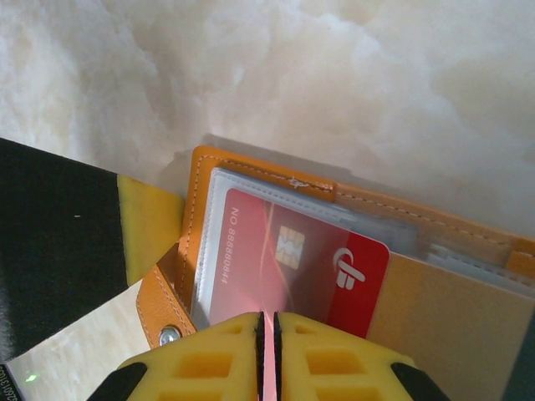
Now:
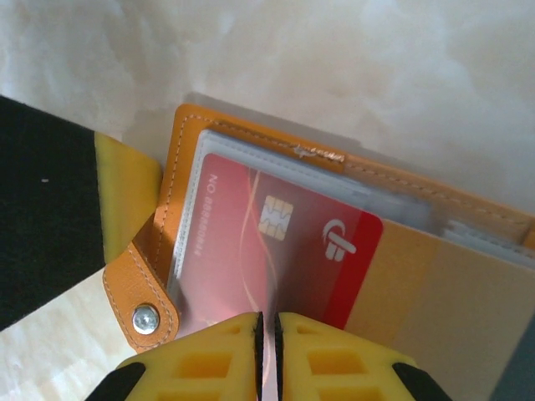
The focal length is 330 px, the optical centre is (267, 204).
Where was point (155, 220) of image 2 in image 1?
[179, 249]
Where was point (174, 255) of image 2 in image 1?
[195, 280]
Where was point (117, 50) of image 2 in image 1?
[153, 103]
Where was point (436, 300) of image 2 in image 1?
[432, 332]
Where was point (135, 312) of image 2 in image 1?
[162, 333]
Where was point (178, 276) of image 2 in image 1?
[199, 300]
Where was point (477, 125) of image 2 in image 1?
[467, 156]
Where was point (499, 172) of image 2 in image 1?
[493, 201]
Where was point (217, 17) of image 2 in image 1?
[230, 70]
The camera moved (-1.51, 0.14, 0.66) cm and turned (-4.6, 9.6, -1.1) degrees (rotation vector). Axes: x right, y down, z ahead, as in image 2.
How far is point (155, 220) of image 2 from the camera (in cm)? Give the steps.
Match in image 1: (179, 249)
Lens distortion: small
With the camera's turn undone = (179, 249) rotated by (4.6, -9.6, 1.1) degrees = (117, 222)
Disparity in x = 117 − 155 = -38 px
Pixels from centre = 117 − 267 = -150 px
Depth = (focal length × move right − pixels from centre × move ahead) / disparity = (330 × (-1.51) − (-150) × 0.66) / (-38) = (-498.3 − (-99)) / (-38) = -399.3 / (-38) = 10.5 cm
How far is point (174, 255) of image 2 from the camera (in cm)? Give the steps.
Match in image 1: (195, 280)
Lens distortion: small
With the camera's turn undone = (195, 280) rotated by (4.6, -9.6, 1.1) degrees = (135, 254)
Disparity in x = 135 − 174 = -39 px
Pixels from centre = 135 − 267 = -132 px
Depth = (focal length × move right − pixels from centre × move ahead) / disparity = (330 × (-1.51) − (-132) × 0.66) / (-39) = (-498.3 − (-87.12)) / (-39) = -411.18 / (-39) = 10.5 cm
